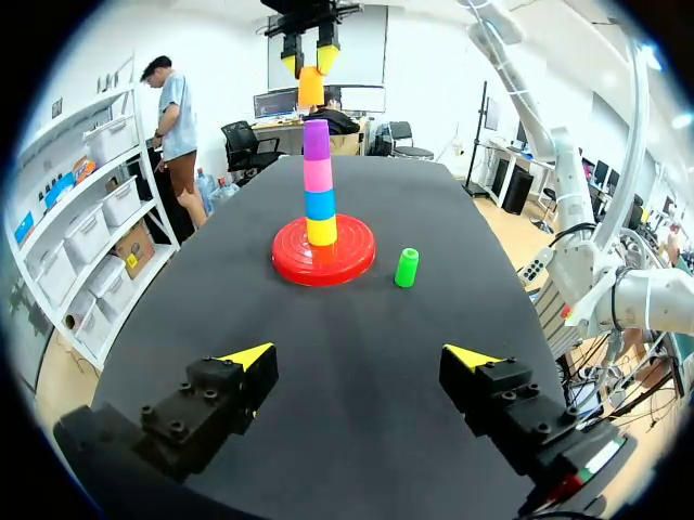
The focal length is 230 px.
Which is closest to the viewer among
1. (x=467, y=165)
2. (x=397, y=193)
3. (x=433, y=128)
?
(x=397, y=193)

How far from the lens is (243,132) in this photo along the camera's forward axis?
2.049 m

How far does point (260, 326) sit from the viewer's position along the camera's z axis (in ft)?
0.870

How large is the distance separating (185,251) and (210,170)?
8.409ft

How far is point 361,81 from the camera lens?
249.5cm

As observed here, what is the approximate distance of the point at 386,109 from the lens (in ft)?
9.036

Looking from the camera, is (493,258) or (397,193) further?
(397,193)

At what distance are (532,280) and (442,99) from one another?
337.3 centimetres

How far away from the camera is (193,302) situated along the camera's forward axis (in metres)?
0.281

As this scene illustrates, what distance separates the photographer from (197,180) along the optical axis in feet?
5.715

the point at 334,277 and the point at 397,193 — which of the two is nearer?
the point at 334,277

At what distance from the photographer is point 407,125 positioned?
7.039 feet

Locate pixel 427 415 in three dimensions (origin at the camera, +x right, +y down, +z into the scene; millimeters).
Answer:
(71, 153, 188)

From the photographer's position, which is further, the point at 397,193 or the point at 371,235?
the point at 397,193

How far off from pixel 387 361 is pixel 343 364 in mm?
50

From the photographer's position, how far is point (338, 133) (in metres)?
1.718

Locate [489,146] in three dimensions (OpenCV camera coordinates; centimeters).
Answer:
(183.4, -164.4, 248.4)

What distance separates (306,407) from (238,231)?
37.5 cm

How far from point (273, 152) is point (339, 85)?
4.883ft

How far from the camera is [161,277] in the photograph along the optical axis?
31.1cm

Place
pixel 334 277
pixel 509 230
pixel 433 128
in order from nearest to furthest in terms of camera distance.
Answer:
pixel 334 277 < pixel 509 230 < pixel 433 128

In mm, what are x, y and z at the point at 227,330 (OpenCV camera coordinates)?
(-170, 86, 254)

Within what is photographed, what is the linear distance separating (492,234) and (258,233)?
1.645 feet
